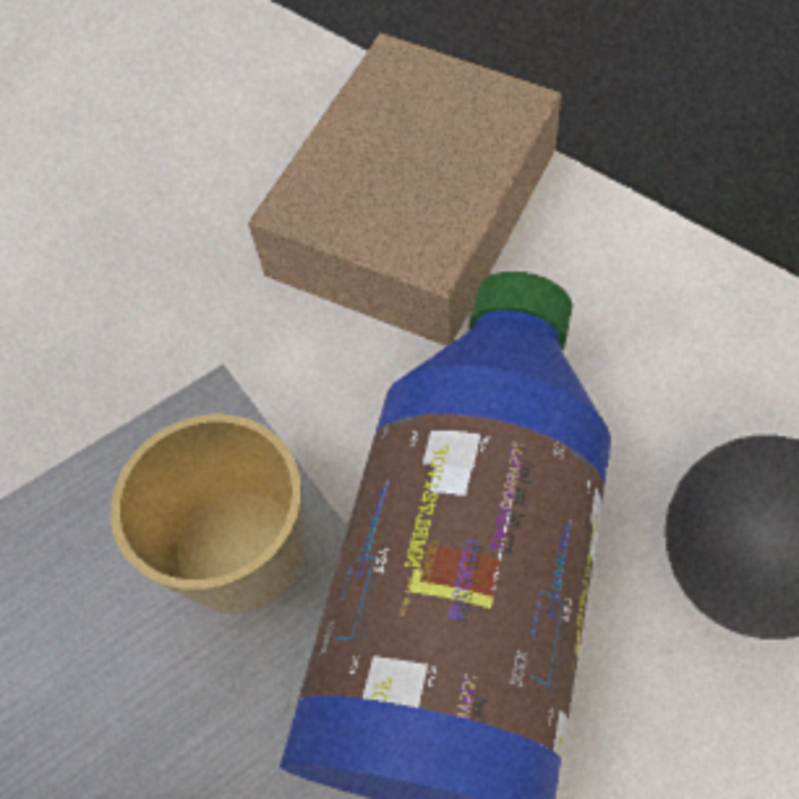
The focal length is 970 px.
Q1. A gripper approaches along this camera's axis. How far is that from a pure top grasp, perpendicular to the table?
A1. approximately 28°

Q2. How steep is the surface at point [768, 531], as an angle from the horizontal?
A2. approximately 24°

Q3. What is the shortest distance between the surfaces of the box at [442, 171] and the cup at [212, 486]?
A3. approximately 0.068 m

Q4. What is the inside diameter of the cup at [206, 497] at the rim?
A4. approximately 0.045 m

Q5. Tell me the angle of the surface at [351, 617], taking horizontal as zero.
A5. approximately 43°

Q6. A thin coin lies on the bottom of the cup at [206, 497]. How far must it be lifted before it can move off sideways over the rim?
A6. approximately 0.039 m

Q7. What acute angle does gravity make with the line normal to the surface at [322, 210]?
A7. approximately 0°

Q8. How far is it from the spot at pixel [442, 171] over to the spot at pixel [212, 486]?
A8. approximately 0.128 m

